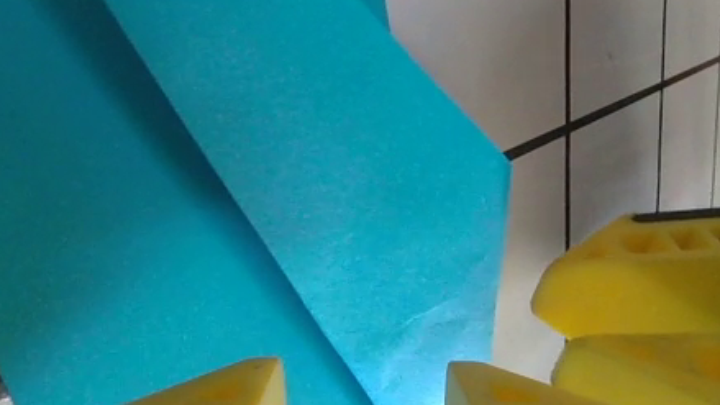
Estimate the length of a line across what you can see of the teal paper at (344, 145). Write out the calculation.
Actual span: about 4.2 cm
Edges: (245, 213), (433, 85)
Apparent span = sqrt((433 - 245)^2 + (213 - 85)^2) = 227 px
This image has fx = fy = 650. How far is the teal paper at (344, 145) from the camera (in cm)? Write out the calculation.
Depth = focal length * actual span / apparent span = 650 * 4.2 / 227 = 12.0 cm
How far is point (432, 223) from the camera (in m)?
0.13
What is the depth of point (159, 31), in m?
0.09
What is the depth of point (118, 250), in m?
0.11
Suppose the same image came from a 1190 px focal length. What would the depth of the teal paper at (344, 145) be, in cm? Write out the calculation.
Depth = focal length * actual span / apparent span = 1190 * 4.2 / 227 = 22.0 cm
